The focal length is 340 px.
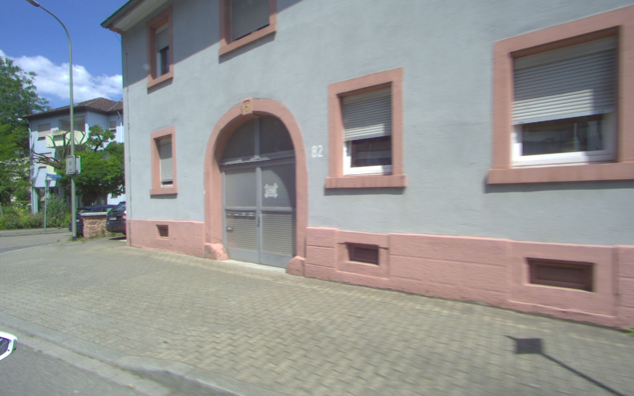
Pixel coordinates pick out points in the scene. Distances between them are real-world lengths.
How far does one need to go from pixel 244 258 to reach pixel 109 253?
14.3ft

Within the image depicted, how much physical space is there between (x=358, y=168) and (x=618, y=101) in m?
3.37

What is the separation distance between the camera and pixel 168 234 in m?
9.57

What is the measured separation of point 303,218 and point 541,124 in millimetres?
3882

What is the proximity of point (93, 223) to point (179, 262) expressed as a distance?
846 cm

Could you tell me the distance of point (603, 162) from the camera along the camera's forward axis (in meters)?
3.82

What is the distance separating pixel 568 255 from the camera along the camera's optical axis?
12.4 feet

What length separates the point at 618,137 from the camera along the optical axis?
3.74 metres

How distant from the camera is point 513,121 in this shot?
4.23 m

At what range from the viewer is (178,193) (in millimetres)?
9022

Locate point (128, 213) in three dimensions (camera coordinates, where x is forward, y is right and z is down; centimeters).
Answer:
(1075, -607, 48)

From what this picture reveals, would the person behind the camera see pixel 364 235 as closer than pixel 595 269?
No

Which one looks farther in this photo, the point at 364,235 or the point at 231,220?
the point at 231,220

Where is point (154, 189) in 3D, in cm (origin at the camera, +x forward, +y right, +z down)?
(974, -475, -24)

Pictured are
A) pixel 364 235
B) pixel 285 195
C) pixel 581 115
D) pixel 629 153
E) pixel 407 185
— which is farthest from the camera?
pixel 285 195

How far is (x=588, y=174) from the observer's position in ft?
12.2

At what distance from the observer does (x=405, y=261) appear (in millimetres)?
4919

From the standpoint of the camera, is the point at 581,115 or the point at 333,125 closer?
the point at 581,115

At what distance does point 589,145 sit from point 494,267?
70.9 inches

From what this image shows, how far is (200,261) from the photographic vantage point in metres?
7.74

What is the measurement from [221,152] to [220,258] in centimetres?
244

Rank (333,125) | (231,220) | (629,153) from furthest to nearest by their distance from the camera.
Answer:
1. (231,220)
2. (333,125)
3. (629,153)

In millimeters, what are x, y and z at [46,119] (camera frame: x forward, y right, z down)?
(33614, -27157, -7523)
